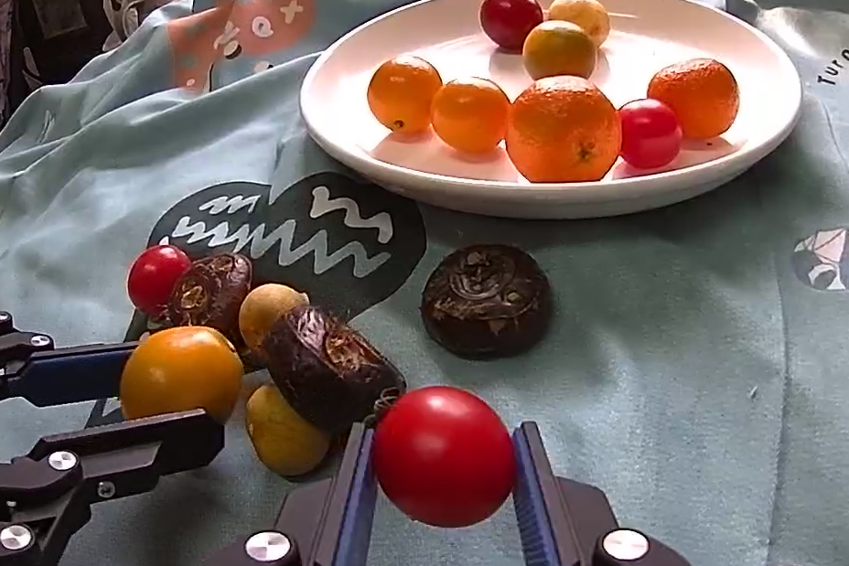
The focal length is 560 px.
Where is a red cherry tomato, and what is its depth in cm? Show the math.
Location: (443, 450)
Edge pixels: (388, 412), (501, 503)
Size in the image = sqrt((501 - 388)**2 + (503 - 412)**2) = 145 px
Real size ~ 3.0 cm
Depth = focal length * real size / size in the image = 560 * 3.0 / 145 = 11.6 cm
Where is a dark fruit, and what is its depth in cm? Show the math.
Location: (488, 297)
Edge pixels: (421, 301), (552, 301)
Size in the image = 552 - 421 = 131 px
Real size ~ 4.2 cm
Depth = focal length * real size / size in the image = 560 * 4.2 / 131 = 18.0 cm
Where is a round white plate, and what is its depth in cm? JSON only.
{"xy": [656, 28], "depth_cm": 31.0}
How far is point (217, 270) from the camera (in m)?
0.202
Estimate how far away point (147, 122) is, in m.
0.321
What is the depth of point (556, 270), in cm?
19.4
